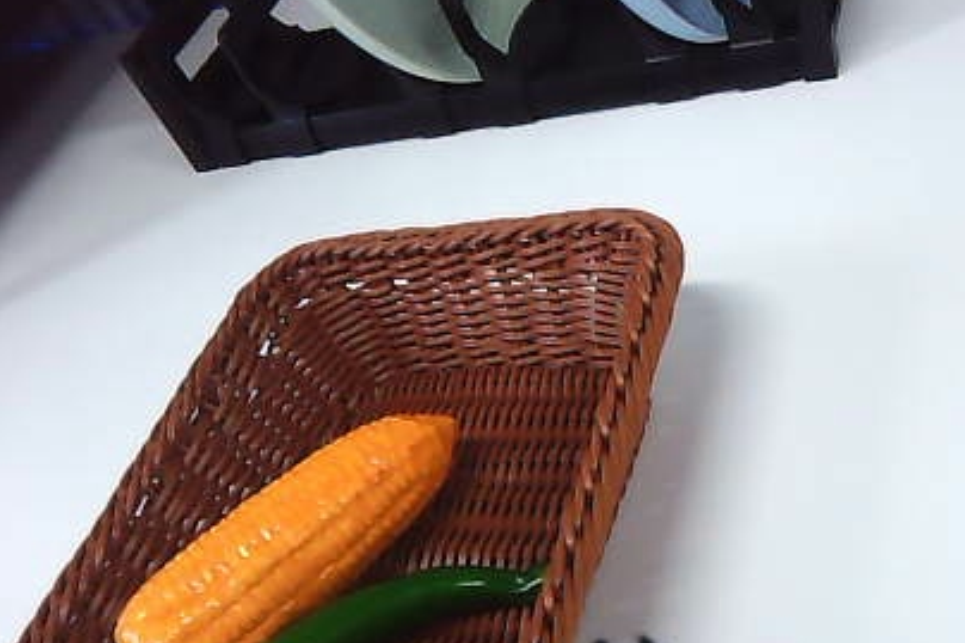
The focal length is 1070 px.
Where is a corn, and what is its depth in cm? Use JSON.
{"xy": [283, 553], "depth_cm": 36.0}
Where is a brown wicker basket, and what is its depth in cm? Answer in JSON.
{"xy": [517, 326], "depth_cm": 44.3}
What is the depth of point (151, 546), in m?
0.39
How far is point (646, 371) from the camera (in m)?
0.36
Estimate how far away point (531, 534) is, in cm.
39.4
